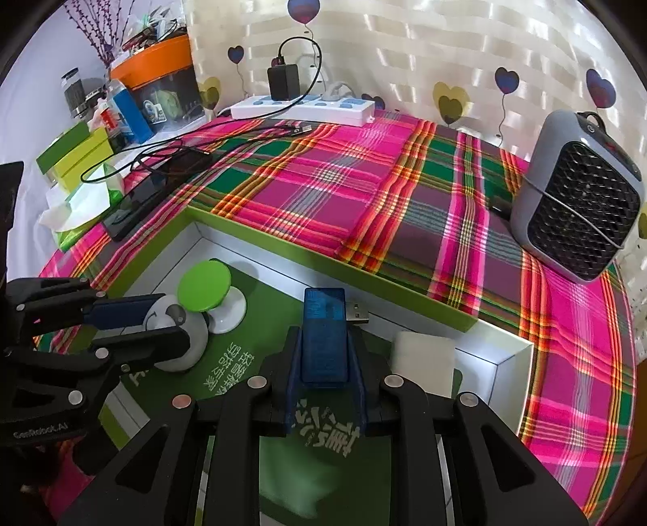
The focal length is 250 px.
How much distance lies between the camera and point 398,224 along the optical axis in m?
0.188

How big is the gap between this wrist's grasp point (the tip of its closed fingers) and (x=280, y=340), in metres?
0.025

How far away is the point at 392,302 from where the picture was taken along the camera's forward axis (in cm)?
12.3

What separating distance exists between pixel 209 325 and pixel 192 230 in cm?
8.4

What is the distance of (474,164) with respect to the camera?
253 millimetres

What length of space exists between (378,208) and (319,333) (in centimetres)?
12.7

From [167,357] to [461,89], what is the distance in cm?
47.0

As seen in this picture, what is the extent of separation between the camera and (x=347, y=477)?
89mm

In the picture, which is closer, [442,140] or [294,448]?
[294,448]

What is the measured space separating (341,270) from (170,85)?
0.525 metres

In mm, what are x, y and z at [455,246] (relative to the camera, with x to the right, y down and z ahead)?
(104, -19, 172)

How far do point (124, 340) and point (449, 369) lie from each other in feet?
0.500

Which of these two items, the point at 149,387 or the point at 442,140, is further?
the point at 442,140

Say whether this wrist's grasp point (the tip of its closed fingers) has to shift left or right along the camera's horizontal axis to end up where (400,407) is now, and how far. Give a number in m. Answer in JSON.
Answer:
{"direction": "right", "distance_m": 0.023}

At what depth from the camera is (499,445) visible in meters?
0.044

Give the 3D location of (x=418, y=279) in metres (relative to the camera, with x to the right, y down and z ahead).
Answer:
(0.064, 0.005, 0.157)

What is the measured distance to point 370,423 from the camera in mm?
64

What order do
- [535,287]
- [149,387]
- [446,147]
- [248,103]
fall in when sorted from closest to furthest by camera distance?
[149,387] → [535,287] → [446,147] → [248,103]

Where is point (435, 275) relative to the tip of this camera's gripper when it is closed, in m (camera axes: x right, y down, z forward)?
(0.077, -0.034, 0.028)

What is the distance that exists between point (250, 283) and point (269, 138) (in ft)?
0.777

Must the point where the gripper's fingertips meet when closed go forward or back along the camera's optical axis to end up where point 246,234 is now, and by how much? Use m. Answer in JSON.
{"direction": "forward", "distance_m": 0.019}

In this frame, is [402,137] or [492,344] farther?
[402,137]

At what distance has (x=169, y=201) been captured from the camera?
0.232 m

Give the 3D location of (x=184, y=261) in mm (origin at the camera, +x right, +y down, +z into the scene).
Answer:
(-107, -8, 174)

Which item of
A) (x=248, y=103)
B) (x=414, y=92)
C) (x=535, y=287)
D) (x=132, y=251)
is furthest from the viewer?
(x=248, y=103)

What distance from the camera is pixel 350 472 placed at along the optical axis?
0.297ft

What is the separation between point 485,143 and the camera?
0.300 m
